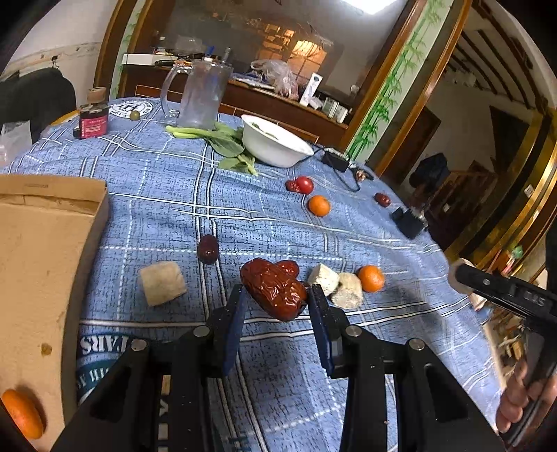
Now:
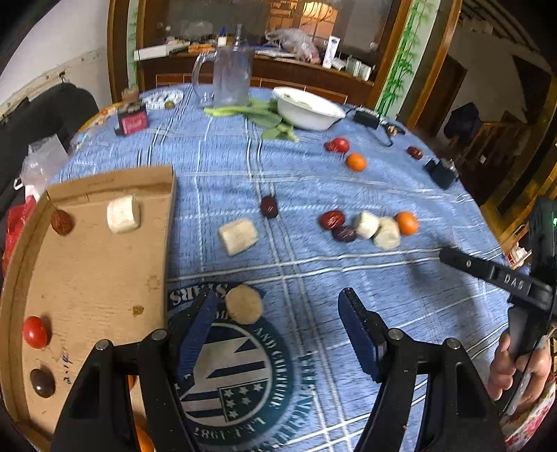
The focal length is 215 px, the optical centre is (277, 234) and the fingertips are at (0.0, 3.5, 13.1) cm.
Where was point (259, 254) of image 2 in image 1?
[187, 308]
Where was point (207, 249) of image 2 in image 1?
[127, 292]
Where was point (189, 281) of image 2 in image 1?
[102, 327]
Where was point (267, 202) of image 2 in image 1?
[206, 244]
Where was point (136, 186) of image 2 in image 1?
[68, 198]
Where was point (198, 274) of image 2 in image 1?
[113, 322]
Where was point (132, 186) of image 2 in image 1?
[64, 198]
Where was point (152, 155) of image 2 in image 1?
[97, 165]
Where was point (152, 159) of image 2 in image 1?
[96, 170]
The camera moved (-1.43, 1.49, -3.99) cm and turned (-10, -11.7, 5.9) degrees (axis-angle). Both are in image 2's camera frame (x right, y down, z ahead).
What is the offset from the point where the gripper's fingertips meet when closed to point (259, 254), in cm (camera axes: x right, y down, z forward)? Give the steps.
Match in image 1: (187, 308)
Lens distortion: too large to triangulate
Estimated depth ~ 20.1 cm
Right of the camera = (x - centre x) * depth / focal length = (259 - 277) * 20.1 / 215 = -1.7 cm
Down from the camera = (y - centre y) * depth / focal length = (254 - 234) * 20.1 / 215 = 1.9 cm
Offset = (right, down, depth) - fingertips = (-1.7, 1.9, 20.1) - (0.0, 3.5, 13.1) = (-1.7, -1.6, 7.0) cm
Between the fingers? no
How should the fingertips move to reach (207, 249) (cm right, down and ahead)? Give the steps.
Match in image 1: (127, 292)
Lens distortion: too large to triangulate
Estimated depth ~ 19.4 cm
Right of the camera ~ -6.6 cm
Down from the camera ~ 1.4 cm
Offset = (right, down, depth) - fingertips = (-6.6, 1.4, 19.4) - (0.0, 3.5, 13.1) = (-6.6, -2.1, 6.3) cm
Between the fingers? no
